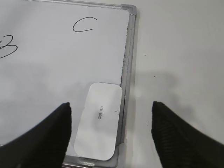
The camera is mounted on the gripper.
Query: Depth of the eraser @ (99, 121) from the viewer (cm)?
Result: 28.2 cm.
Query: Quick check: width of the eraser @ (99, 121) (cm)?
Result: 6.2 cm.
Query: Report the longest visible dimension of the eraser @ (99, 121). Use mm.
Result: 133 mm.
